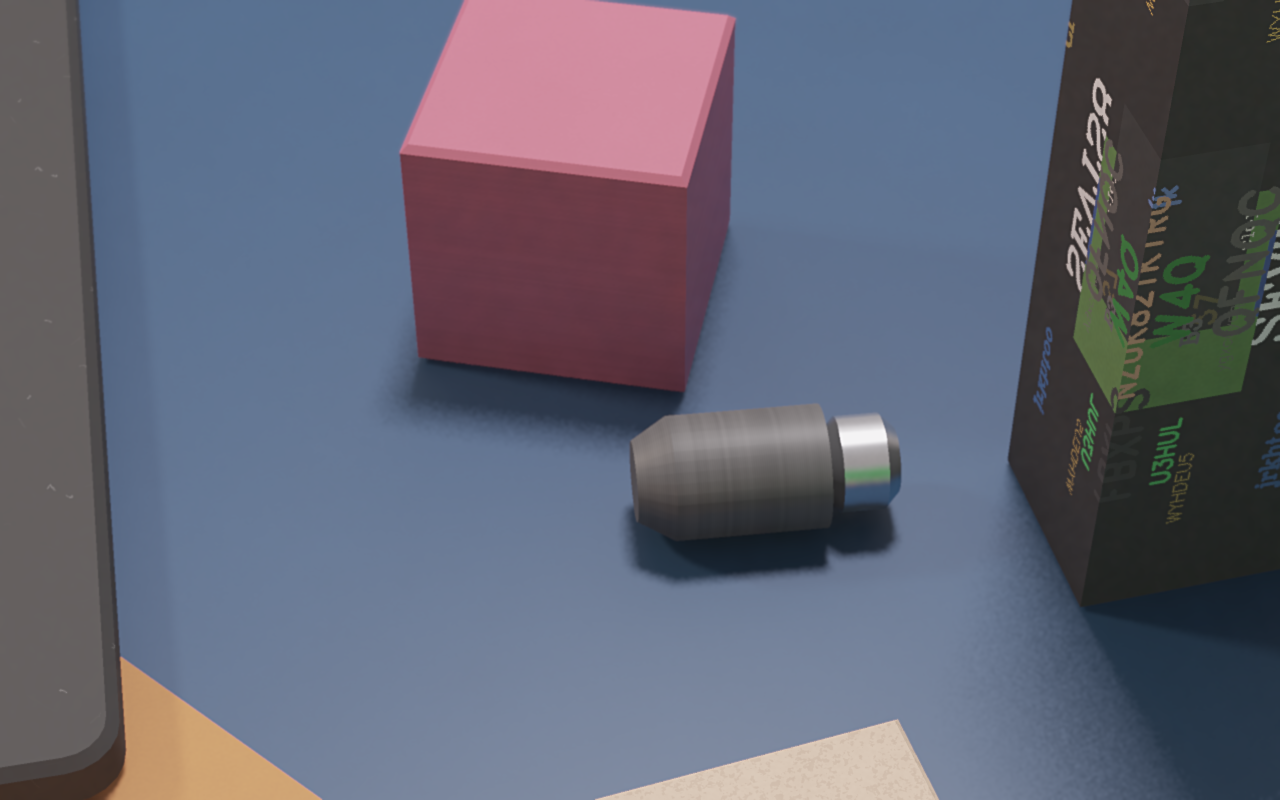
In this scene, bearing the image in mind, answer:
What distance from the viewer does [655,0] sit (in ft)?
1.963

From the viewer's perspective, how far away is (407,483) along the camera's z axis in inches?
18.89

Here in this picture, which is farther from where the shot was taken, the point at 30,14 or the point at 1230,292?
the point at 30,14

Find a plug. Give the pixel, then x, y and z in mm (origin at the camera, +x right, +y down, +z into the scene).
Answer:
(761, 470), at (22, 13, 453)

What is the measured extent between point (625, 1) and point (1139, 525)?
8.57 inches

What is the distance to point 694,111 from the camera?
47.4cm

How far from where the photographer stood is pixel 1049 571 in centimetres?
46.2

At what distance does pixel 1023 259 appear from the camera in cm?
52.8

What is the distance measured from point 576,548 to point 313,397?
6.8cm

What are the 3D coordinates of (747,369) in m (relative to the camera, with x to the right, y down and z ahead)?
(0.022, -0.006, 0.503)

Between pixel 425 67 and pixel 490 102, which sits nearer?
pixel 490 102

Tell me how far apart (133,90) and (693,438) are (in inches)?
7.54

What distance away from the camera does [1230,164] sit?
1.267ft

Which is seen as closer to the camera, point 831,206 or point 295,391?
point 295,391

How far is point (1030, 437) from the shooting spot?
18.36 inches

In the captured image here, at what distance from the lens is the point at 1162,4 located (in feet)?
1.218

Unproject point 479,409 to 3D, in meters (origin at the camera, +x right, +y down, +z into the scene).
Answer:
(-0.032, 0.002, 0.495)

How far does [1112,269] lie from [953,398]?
91 mm
